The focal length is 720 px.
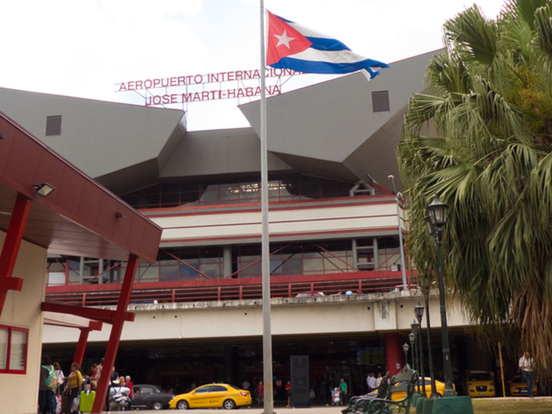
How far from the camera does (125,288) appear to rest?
21.4m

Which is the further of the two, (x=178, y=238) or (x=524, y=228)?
(x=178, y=238)

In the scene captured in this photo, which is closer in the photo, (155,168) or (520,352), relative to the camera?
(520,352)

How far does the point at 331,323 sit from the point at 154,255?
17.7m

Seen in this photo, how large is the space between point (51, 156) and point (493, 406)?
1488 cm

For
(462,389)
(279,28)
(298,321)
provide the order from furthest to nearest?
1. (462,389)
2. (298,321)
3. (279,28)

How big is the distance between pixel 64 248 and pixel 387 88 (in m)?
30.6

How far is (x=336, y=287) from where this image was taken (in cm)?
4524

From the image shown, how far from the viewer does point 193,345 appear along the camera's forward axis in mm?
44379

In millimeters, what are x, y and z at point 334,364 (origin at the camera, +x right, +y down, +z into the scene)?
(3914, 10551, 48602)

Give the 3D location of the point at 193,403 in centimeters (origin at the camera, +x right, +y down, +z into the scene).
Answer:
(-397, 948, 3526)

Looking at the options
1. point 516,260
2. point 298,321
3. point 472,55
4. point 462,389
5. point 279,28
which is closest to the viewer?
point 516,260

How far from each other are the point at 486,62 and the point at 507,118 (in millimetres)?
2269

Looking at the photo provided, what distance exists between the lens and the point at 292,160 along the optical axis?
49.5 meters

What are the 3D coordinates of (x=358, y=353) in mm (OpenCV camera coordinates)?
(5359, 9499, 47201)

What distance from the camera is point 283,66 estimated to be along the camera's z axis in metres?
22.8

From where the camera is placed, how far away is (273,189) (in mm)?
52562

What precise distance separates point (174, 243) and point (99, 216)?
3088cm

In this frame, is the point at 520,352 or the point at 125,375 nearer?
the point at 520,352

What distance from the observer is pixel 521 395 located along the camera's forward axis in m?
38.8

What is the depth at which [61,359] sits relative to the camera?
172 feet

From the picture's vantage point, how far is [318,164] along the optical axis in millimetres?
48613

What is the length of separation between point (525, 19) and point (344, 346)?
35.0 meters
